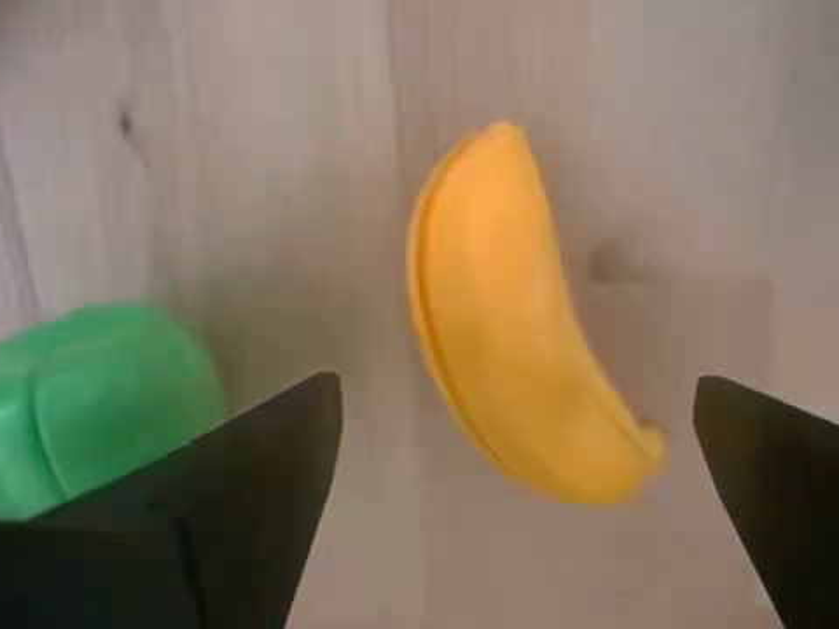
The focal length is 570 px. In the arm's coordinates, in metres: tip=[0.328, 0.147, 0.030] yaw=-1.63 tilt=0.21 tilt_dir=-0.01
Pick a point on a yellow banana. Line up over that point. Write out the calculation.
Yellow banana: pixel (511, 315)
Where the gripper would land: (522, 393)
Error right in the picture ≈ -0.003 m
Error up in the picture ≈ 0.017 m
Picture right, in the arm's axes = (cos(yaw), sin(yaw)) = (cos(-1.63), sin(-1.63)) = (-0.059, -0.998)
Picture up, in the arm's axes = (-sin(yaw), cos(yaw)) = (0.998, -0.059)
Move = error right * picture right + error up * picture up = -0.003 * (-0.059, -0.998) + 0.017 * (0.998, -0.059) = (0.017, 0.002) m
New position = tip + move = (0.328, 0.147) + (0.017, 0.002) = (0.345, 0.149) m
Length of the move = sqrt(0.017^2 + 0.002^2) = 0.017 m
Lined up before moving (within 0.02 m)? 0.017 < 0.02, so yes
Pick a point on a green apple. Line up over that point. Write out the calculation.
Green apple: pixel (83, 402)
Where the gripper would land: (522, 393)
Error right in the picture ≈ -0.085 m
Error up in the picture ≈ 0.002 m
Picture right, in the arm's axes = (cos(yaw), sin(yaw)) = (cos(-1.63), sin(-1.63)) = (-0.059, -0.998)
Picture up, in the arm's axes = (-sin(yaw), cos(yaw)) = (0.998, -0.059)
Move = error right * picture right + error up * picture up = -0.085 * (-0.059, -0.998) + 0.002 * (0.998, -0.059) = (0.007, 0.085) m
New position = tip + move = (0.328, 0.147) + (0.007, 0.085) = (0.335, 0.232) m
Length of the move = sqrt(0.007^2 + 0.085^2) = 0.085 m
Lined up before moving (within 0.02 m)? 0.085 >= 0.02, so no
